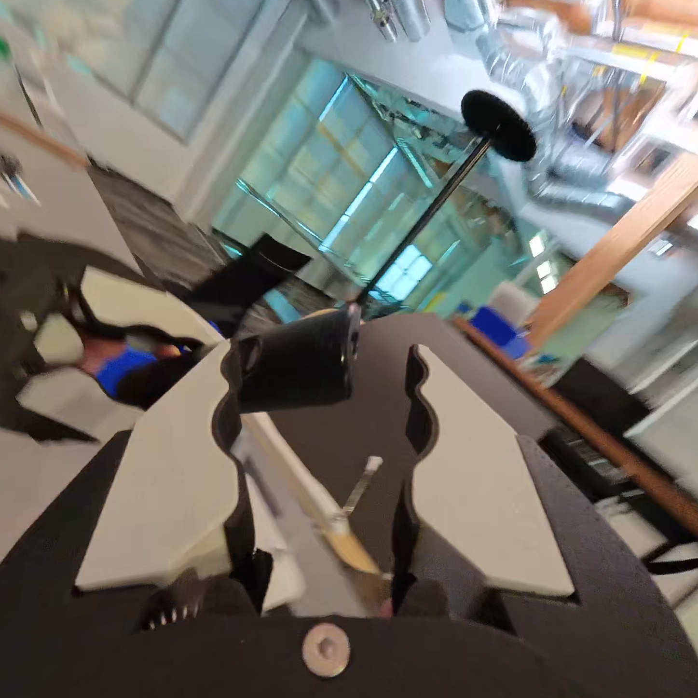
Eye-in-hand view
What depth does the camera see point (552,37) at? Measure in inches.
107 in.
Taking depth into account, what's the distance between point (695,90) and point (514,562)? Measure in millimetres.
3216 mm.
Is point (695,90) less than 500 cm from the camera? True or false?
True.
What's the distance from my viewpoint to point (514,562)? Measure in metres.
0.06 m.
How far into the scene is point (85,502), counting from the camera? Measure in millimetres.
67 mm.
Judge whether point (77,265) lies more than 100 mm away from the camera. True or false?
True.
